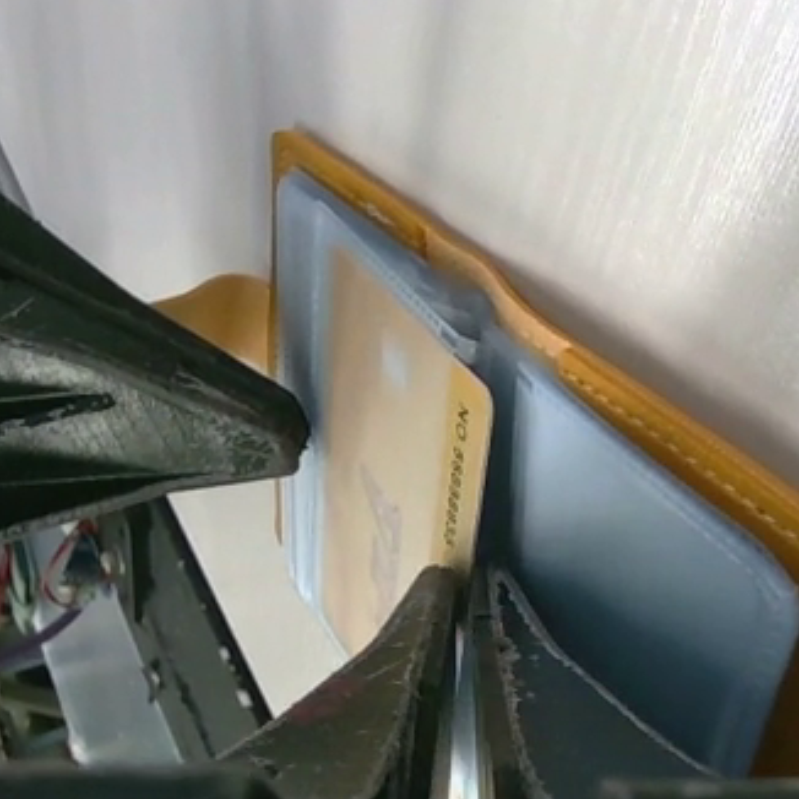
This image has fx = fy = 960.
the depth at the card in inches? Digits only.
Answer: 6.0
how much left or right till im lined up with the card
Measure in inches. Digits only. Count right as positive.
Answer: -0.4
